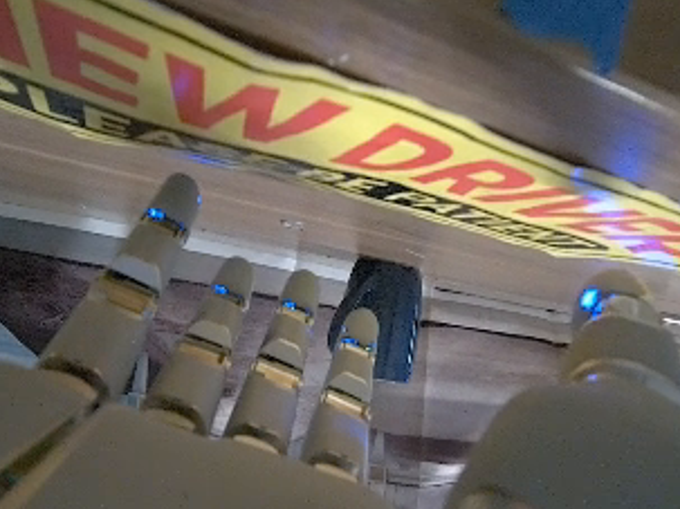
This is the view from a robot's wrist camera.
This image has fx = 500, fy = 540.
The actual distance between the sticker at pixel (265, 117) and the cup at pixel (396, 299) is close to 36.0 cm.
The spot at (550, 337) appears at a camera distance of 84.5 cm.
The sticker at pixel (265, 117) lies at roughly 12.5 cm from the camera.
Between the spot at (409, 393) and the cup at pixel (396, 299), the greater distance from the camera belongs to the spot at (409, 393).
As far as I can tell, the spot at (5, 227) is 64.4 cm from the camera.
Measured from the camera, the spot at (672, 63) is 9.2 cm away.
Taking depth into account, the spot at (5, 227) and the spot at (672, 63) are 74.1 cm apart.
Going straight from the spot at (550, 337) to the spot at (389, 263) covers 50.2 cm.
